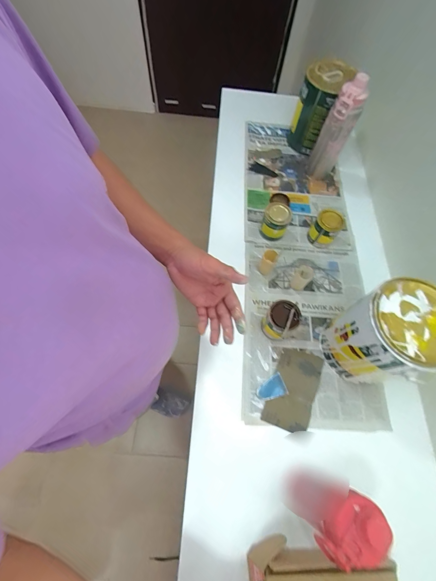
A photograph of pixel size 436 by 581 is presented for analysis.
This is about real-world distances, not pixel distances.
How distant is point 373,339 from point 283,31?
1.86 metres

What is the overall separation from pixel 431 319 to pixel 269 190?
0.55m

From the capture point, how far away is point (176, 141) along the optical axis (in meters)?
1.99

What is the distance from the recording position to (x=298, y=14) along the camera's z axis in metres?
1.37

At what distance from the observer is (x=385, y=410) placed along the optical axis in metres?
0.56

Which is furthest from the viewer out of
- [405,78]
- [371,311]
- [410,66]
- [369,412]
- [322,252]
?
[322,252]

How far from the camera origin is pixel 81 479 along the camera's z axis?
1.15 m

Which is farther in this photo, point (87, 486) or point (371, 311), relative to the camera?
point (87, 486)

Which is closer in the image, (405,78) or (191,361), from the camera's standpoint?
(405,78)

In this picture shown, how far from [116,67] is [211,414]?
7.087 feet

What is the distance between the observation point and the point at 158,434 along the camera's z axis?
120.1 centimetres

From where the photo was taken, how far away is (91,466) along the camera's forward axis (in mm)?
1193

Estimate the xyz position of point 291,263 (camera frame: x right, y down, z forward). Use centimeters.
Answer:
(19.6, -7.2, 71.1)

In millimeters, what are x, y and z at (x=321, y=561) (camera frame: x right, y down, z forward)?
(159, 415, 409)

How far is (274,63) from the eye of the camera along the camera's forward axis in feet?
5.30

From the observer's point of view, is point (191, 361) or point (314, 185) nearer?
point (314, 185)

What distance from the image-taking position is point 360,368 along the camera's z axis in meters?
0.52

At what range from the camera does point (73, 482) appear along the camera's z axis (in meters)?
1.14

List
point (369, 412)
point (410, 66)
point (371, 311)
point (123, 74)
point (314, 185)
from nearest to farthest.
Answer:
point (410, 66) < point (371, 311) < point (369, 412) < point (314, 185) < point (123, 74)

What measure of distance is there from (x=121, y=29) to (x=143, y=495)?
7.973 feet

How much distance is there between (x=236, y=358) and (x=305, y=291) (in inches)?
9.80

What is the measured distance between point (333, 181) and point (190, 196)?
1.45m

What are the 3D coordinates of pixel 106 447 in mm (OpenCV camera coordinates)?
(-495, 696, 1189)
